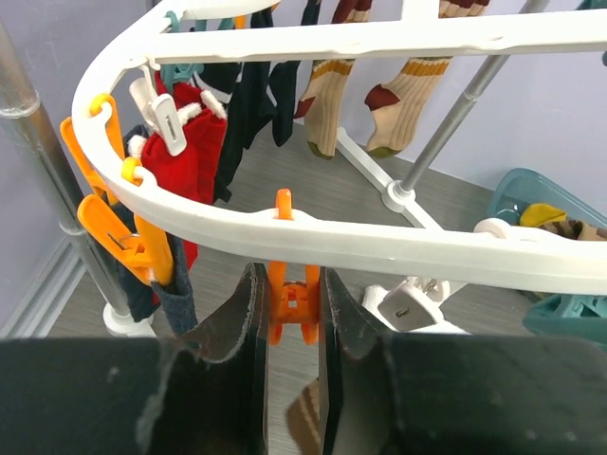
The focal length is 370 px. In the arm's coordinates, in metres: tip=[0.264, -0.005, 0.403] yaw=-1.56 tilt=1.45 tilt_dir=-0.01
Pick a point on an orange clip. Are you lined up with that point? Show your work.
Orange clip: at (291, 318)
Where the gripper would land if lowered straight down: (229, 405)
Offset right in the image ~ -0.003 m
Offset up in the image ~ -0.021 m, ignoring height (the point only appears above the landing spot because of the viewpoint)
Image right, in the arm's axes = (cos(yaw), sin(yaw)) = (cos(-1.56), sin(-1.56)) = (0.011, -1.000)
Image up, in the arm's axes = (-sin(yaw), cos(yaw)) = (1.000, 0.011)
Move = offset right * image right + offset up * image up = -0.003 * (0.011, -1.000) + (-0.021) * (1.000, 0.011) = (-0.021, 0.003) m
Target = tip + move = (0.264, -0.005) + (-0.021, 0.003) = (0.243, -0.002) m
Distance to move = sqrt((-0.021)**2 + 0.003**2) = 0.021 m
Lined up (within 0.02 m)? 0.021 >= 0.02, so no
